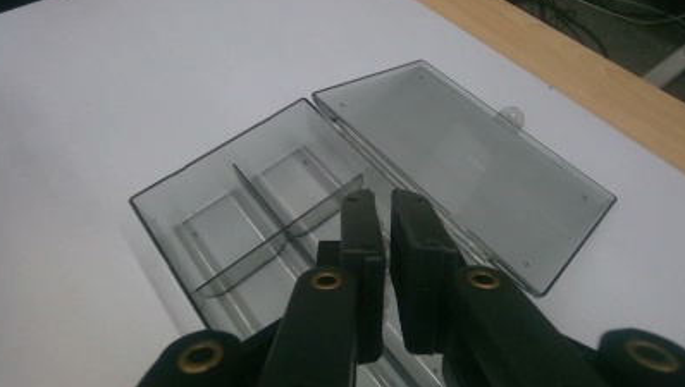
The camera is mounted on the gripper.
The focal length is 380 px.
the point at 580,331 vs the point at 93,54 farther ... The point at 93,54.
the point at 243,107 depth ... 306 mm.
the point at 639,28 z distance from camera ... 1423 mm.
